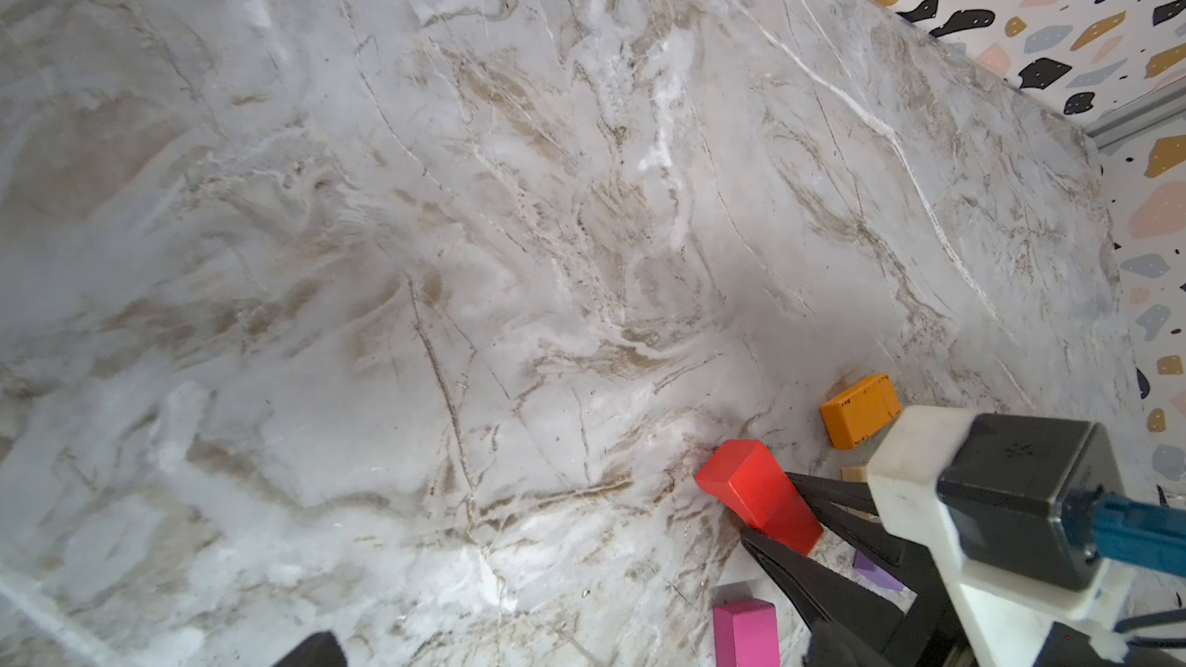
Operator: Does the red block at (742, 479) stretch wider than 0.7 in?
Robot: Yes.
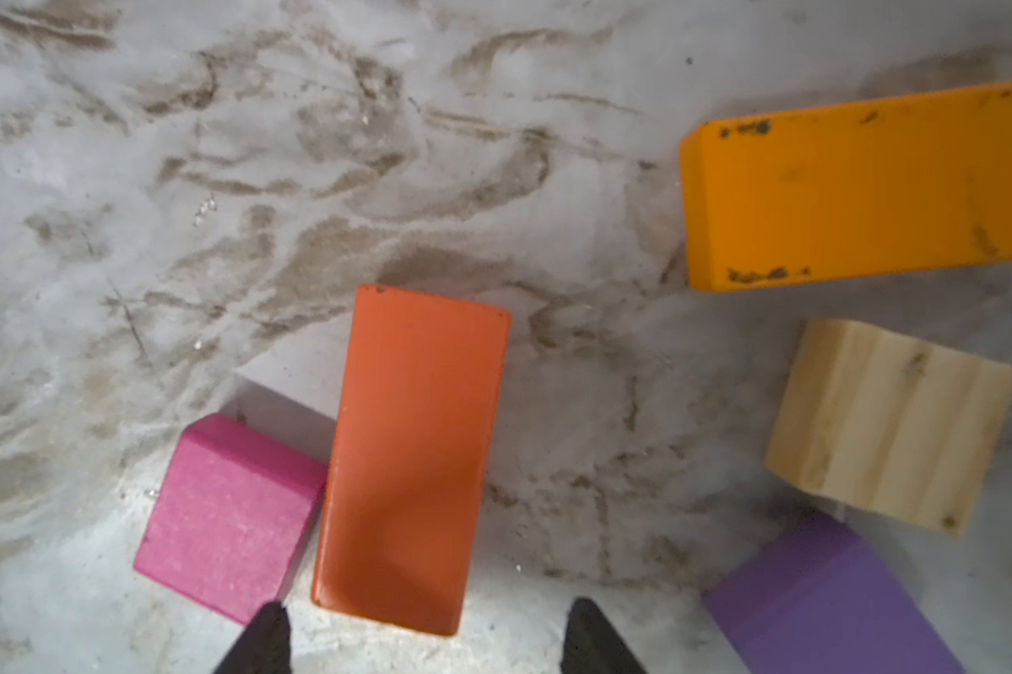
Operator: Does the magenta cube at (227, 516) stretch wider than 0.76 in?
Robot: Yes.
